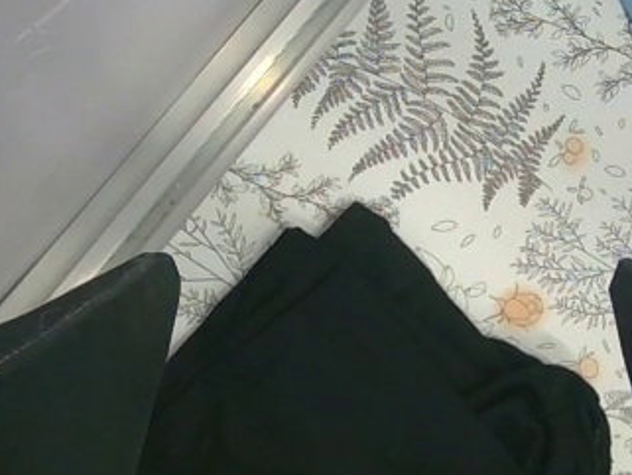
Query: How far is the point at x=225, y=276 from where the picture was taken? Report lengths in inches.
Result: From where the picture was taken, the point at x=225, y=276 is about 14.5 inches away.
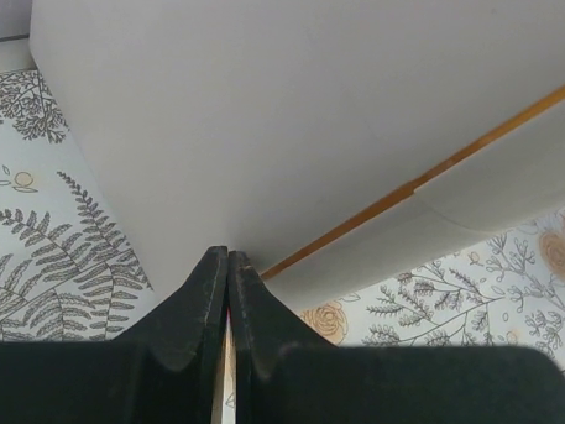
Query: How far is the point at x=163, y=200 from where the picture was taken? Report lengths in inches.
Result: From where the picture was taken, the point at x=163, y=200 is about 6.9 inches away.
